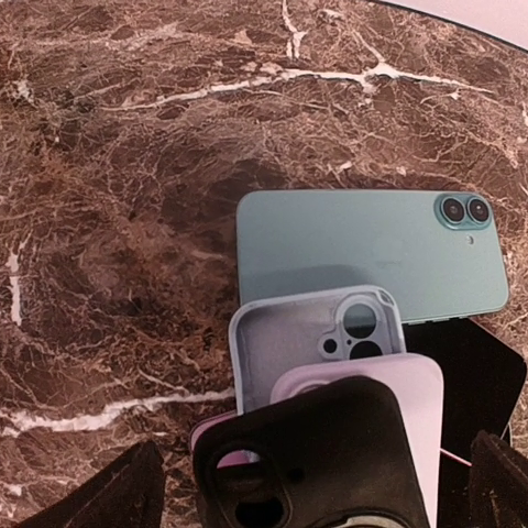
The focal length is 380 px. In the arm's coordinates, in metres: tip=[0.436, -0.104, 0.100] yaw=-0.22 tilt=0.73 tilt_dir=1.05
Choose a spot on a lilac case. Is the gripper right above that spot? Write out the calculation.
Lilac case: at (411, 374)
Where the gripper would land: (296, 446)
Gap right in the picture ≈ 0.052 m
Gap up in the picture ≈ 0.023 m
Picture right, in the arm's axes = (cos(yaw), sin(yaw)) = (cos(-0.22), sin(-0.22)) = (0.976, -0.218)
Picture up, in the arm's axes = (-sin(yaw), cos(yaw)) = (0.218, 0.976)
Move = gap right * picture right + gap up * picture up = 0.052 * (0.976, -0.218) + 0.023 * (0.218, 0.976) = (0.056, 0.011) m
Target = tip + move = (0.436, -0.104) + (0.056, 0.011) = (0.492, -0.093) m
Distance to move = sqrt(0.056^2 + 0.011^2) = 0.057 m
Lined up (within 0.02 m)? 0.057 >= 0.02, so no
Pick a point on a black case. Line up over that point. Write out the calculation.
Black case: at (331, 444)
Where the gripper would land: (296, 446)
Gap right in the picture ≈ 0.013 m
Gap up in the picture ≈ 0.000 m
Picture right, in the arm's axes = (cos(yaw), sin(yaw)) = (cos(-0.22), sin(-0.22)) = (0.976, -0.218)
Picture up, in the arm's axes = (-sin(yaw), cos(yaw)) = (0.218, 0.976)
Move = gap right * picture right + gap up * picture up = 0.013 * (0.976, -0.218) + 0.000 * (0.218, 0.976) = (0.013, -0.003) m
Target = tip + move = (0.436, -0.104) + (0.013, -0.003) = (0.449, -0.107) m
Distance to move = sqrt(0.013^2 + (-0.003)^2) = 0.013 m
Lined up to begin with (within 0.02 m)? 0.013 < 0.02, so yes
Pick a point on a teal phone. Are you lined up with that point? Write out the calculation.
Teal phone: at (426, 246)
Where the gripper would land: (296, 446)
Gap right in the picture ≈ 0.077 m
Gap up in the picture ≈ 0.087 m
Picture right, in the arm's axes = (cos(yaw), sin(yaw)) = (cos(-0.22), sin(-0.22)) = (0.976, -0.218)
Picture up, in the arm's axes = (-sin(yaw), cos(yaw)) = (0.218, 0.976)
Move = gap right * picture right + gap up * picture up = 0.077 * (0.976, -0.218) + 0.087 * (0.218, 0.976) = (0.094, 0.068) m
Target = tip + move = (0.436, -0.104) + (0.094, 0.068) = (0.530, -0.036) m
Distance to move = sqrt(0.094^2 + 0.068^2) = 0.116 m
Lined up (within 0.02 m)? 0.116 >= 0.02, so no
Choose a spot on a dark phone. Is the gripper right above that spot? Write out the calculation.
Dark phone: at (485, 373)
Where the gripper would land: (296, 446)
Gap right in the picture ≈ 0.114 m
Gap up in the picture ≈ 0.019 m
Picture right, in the arm's axes = (cos(yaw), sin(yaw)) = (cos(-0.22), sin(-0.22)) = (0.976, -0.218)
Picture up, in the arm's axes = (-sin(yaw), cos(yaw)) = (0.218, 0.976)
Move = gap right * picture right + gap up * picture up = 0.114 * (0.976, -0.218) + 0.019 * (0.218, 0.976) = (0.115, -0.006) m
Target = tip + move = (0.436, -0.104) + (0.115, -0.006) = (0.551, -0.110) m
Distance to move = sqrt(0.115^2 + (-0.006)^2) = 0.115 m
Lined up (within 0.02 m)? 0.115 >= 0.02, so no
